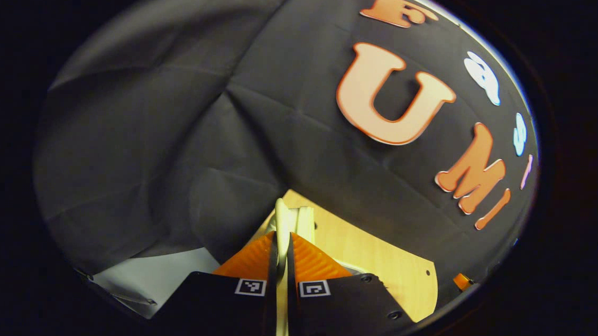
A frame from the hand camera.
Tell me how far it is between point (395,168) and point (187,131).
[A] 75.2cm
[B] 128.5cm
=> [A]
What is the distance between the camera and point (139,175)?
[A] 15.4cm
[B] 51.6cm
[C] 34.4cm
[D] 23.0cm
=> [C]
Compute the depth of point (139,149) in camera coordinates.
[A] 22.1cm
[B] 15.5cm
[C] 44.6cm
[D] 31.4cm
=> [D]
